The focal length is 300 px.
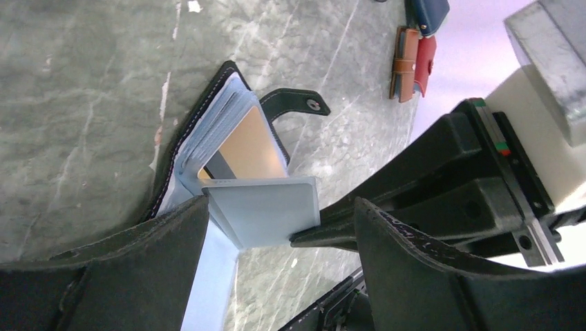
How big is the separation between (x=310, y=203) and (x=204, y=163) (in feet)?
0.199

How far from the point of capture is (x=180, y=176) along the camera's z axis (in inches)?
6.11

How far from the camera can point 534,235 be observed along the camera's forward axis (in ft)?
0.390

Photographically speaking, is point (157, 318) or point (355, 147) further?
point (355, 147)

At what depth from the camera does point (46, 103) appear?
111mm

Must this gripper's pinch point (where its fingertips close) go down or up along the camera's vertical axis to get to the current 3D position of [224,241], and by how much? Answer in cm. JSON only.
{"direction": "down", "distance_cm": 2.9}

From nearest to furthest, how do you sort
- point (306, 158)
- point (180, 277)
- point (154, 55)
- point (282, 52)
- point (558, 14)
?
point (558, 14) < point (180, 277) < point (154, 55) < point (282, 52) < point (306, 158)

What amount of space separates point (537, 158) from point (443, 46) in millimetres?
661

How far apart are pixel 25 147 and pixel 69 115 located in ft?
0.061

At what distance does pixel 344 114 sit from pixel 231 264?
0.208 meters

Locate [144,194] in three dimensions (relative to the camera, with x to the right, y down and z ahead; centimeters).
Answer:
(-7.5, 1.4, 15.2)

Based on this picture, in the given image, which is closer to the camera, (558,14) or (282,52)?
(558,14)

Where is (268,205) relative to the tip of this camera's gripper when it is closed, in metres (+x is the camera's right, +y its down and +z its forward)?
(-0.007, 0.003, 0.016)

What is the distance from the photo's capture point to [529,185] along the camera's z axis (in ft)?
0.405

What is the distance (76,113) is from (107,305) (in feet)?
0.284

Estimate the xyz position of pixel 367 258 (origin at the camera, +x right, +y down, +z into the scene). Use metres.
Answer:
(0.031, 0.037, 0.122)

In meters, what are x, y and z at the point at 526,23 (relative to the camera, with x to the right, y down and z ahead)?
(0.073, -0.045, 0.091)

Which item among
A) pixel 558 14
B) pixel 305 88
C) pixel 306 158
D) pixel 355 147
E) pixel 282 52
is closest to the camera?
pixel 558 14

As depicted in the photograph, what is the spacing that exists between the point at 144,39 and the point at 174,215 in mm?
84

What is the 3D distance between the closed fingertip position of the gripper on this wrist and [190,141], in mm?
57

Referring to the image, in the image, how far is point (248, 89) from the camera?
0.631 feet

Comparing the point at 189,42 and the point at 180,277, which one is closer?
the point at 180,277

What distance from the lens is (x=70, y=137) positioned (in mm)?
119

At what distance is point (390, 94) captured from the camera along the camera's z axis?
458 millimetres

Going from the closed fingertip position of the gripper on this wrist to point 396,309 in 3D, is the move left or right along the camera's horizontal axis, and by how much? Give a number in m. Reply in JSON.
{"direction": "right", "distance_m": 0.037}

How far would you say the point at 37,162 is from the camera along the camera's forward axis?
112mm

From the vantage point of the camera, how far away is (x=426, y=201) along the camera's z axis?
142 mm
